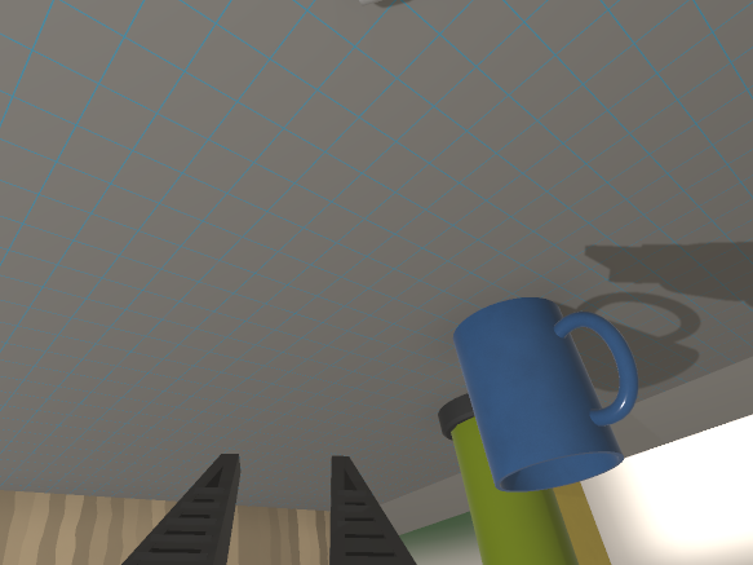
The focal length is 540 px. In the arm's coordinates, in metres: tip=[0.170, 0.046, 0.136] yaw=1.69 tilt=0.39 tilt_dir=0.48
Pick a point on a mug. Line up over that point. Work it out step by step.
Mug: at (541, 393)
Going straight down, the gripper lands at: (260, 106)
Gap right in the image ≈ 0.152 m
Gap up in the image ≈ -0.163 m
Image right, in the arm's axes = (cos(yaw), sin(yaw)) = (cos(1.69), sin(1.69)) = (-0.119, 0.993)
Image up, in the arm's axes = (-sin(yaw), cos(yaw)) = (-0.993, -0.119)
Move = gap right × image right + gap up × image up = 0.152 × (-0.119, 0.993) + (-0.163) × (-0.993, -0.119) = (0.144, 0.170) m
New position = tip + move = (0.170, 0.046) + (0.144, 0.170) = (0.314, 0.216) m
Distance to move = √(0.144² + 0.170²) = 0.223 m
Lined up to begin with (within 0.02 m)? 0.223 ≥ 0.02, so no
